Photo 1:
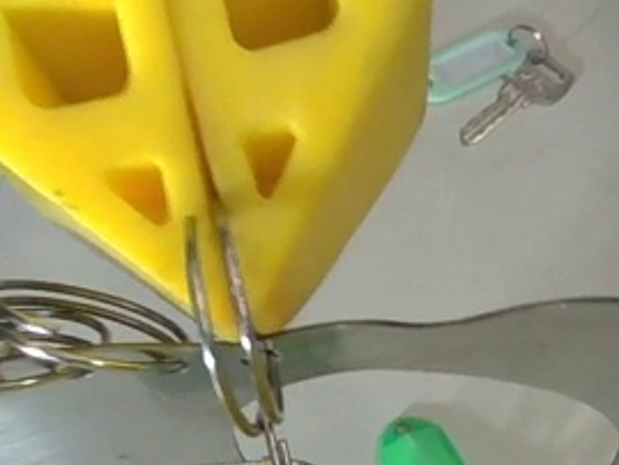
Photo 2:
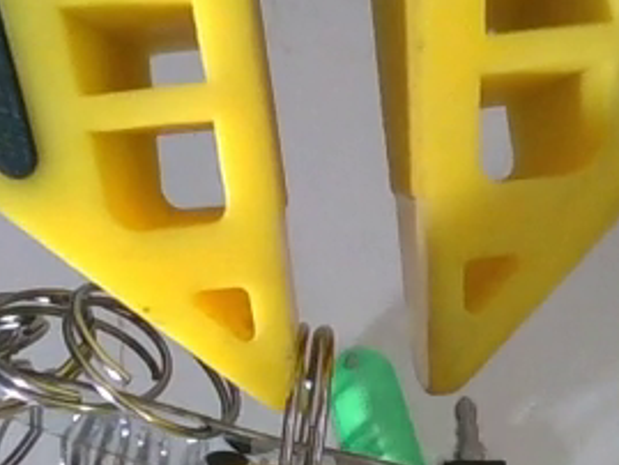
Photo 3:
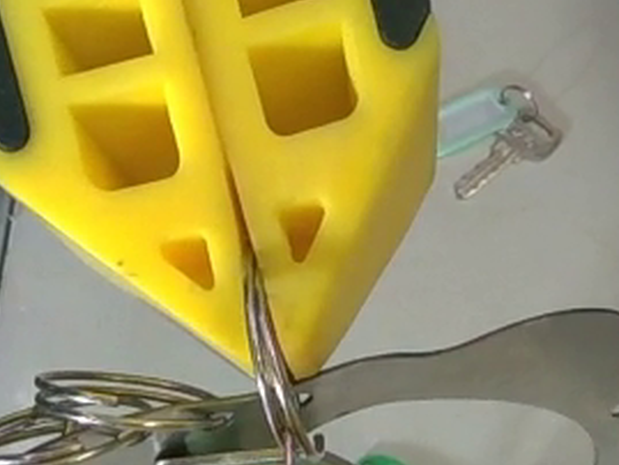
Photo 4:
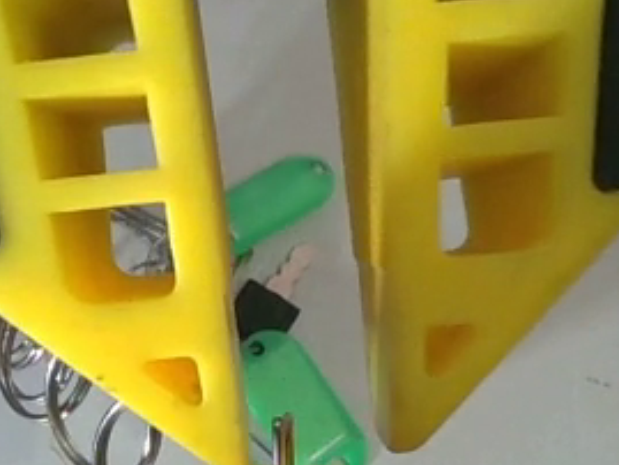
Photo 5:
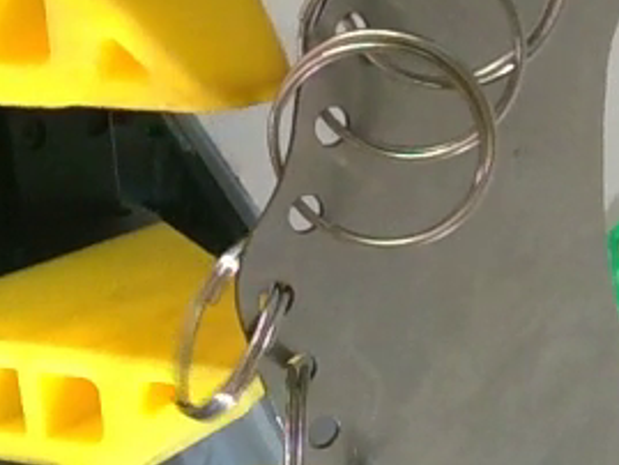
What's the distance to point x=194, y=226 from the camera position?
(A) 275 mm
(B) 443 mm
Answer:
B
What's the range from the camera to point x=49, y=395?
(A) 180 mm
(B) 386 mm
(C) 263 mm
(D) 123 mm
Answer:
D
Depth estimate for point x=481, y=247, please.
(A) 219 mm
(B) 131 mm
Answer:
B
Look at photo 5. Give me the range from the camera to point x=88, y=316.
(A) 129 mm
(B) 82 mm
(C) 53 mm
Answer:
A
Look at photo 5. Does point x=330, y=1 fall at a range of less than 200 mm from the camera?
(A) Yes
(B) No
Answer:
A
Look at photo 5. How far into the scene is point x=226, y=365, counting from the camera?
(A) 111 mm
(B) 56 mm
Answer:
A
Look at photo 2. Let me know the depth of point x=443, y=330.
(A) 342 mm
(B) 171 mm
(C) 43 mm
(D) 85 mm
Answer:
D
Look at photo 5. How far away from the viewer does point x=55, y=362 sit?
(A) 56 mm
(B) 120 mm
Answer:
B
